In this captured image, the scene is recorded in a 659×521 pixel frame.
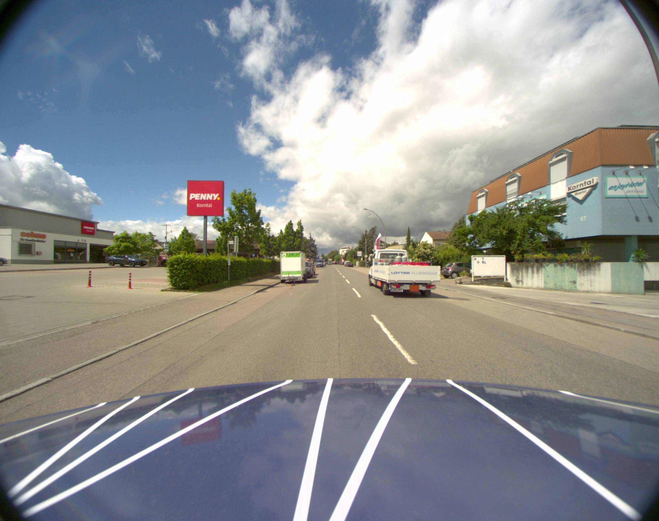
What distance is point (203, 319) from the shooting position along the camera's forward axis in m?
7.05

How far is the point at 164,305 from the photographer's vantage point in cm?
858

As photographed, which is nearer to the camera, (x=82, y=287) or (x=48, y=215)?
(x=82, y=287)

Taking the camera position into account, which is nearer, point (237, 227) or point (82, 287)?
point (82, 287)

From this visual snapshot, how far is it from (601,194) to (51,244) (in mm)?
57118

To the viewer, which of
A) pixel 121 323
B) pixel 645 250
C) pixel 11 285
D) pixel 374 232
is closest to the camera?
pixel 121 323

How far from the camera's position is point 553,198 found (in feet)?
64.2

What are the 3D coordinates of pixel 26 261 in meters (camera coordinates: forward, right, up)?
(27.73, -36.50, 0.19)

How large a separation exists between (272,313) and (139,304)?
5.21m

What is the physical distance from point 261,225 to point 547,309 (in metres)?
19.0

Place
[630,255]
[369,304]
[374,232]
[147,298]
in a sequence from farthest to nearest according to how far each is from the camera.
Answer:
1. [374,232]
2. [630,255]
3. [147,298]
4. [369,304]

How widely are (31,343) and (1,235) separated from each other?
128 ft

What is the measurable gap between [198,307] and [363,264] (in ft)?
200

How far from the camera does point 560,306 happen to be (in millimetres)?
8776

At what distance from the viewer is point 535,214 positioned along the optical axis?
56.3 ft

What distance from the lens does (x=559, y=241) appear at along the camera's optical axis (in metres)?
18.7

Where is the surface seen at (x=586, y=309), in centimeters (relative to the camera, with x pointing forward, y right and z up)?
(835, 923, -166)

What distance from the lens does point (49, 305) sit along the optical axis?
774 cm

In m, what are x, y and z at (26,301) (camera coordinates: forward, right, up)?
(8.04, -10.55, -1.33)

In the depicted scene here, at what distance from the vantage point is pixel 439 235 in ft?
259

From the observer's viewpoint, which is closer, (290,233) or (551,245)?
(551,245)

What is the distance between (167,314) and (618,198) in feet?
89.5

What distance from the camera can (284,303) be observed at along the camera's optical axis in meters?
9.43
